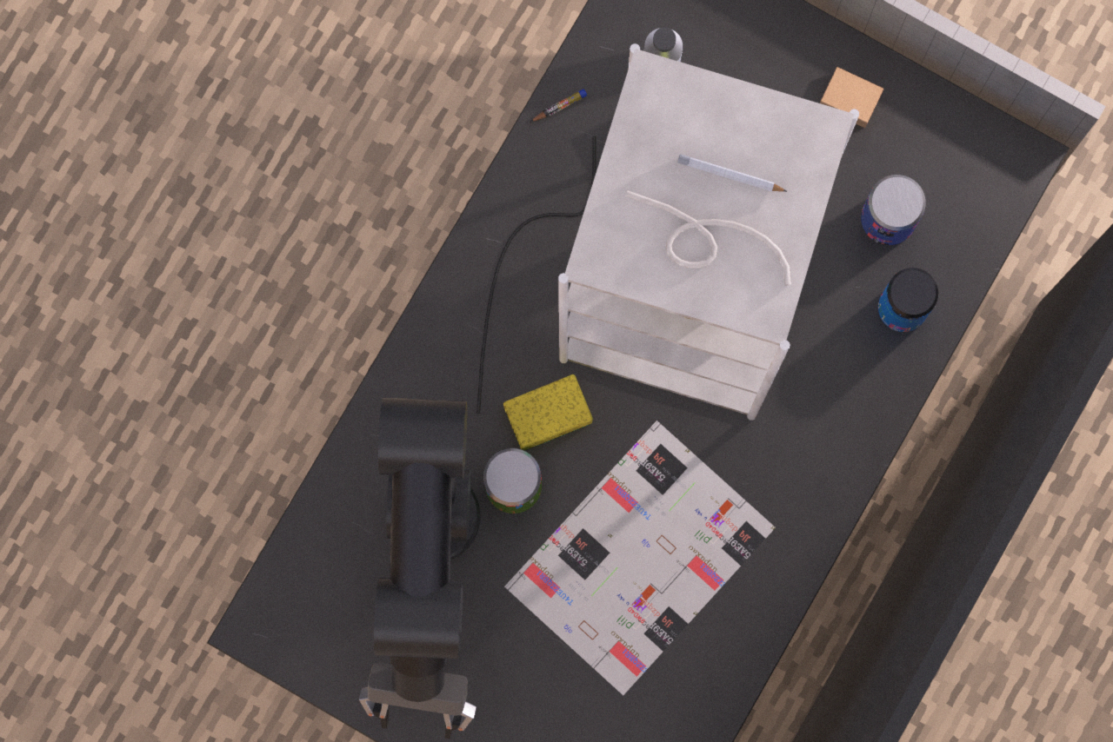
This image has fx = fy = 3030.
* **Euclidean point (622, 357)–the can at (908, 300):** 0.39 meters
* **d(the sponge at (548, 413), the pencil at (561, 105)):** 0.42 meters
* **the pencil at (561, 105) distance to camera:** 4.05 meters
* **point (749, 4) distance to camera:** 4.08 meters
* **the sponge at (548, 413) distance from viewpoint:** 3.96 meters
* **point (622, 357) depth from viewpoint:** 4.00 meters
